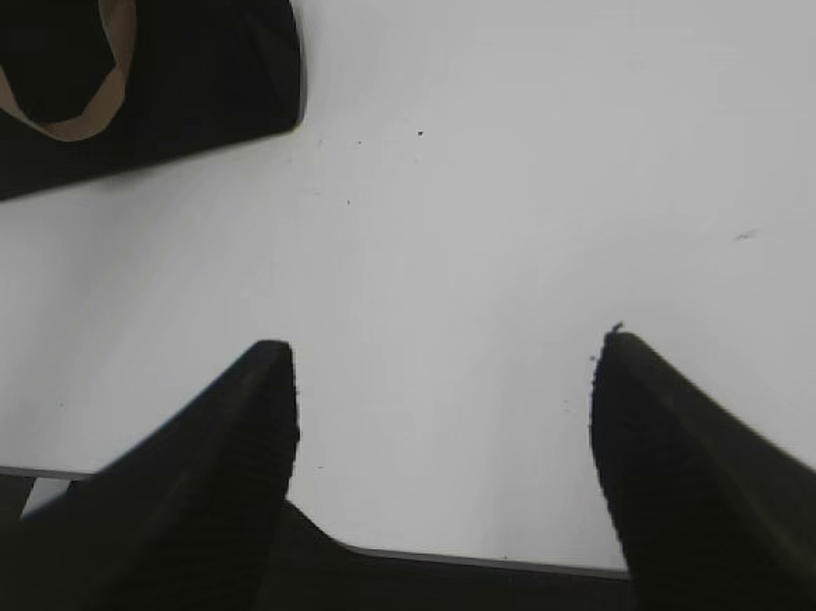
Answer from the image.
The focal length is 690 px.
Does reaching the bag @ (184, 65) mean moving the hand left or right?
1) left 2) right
1)
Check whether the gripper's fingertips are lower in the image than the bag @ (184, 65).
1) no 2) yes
2)
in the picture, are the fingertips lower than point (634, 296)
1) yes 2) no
1)
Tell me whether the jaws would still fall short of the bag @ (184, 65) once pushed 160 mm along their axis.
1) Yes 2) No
1)
